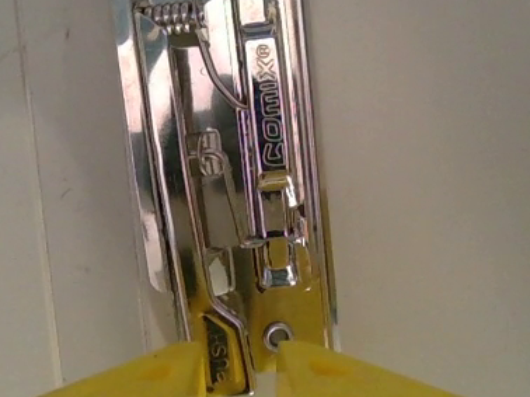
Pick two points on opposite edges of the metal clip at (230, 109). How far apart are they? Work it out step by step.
Actual span ≈ 3.5 cm
Edge pixels: (127, 121), (311, 100)
Span in pixels = √((311 - 127)² + (121 - 100)²) = 185 px
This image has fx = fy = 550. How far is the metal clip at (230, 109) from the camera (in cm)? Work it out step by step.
Distance from the camera = focal length · actual span / span in pixels = 550 · 3.5 / 185 = 10.4 cm
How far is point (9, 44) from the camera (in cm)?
10.9
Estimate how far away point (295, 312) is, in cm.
10.5
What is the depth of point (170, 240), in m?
0.102
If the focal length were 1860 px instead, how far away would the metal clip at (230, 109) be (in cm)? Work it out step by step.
Distance from the camera = focal length · actual span / span in pixels = 1860 · 3.5 / 185 = 35.2 cm
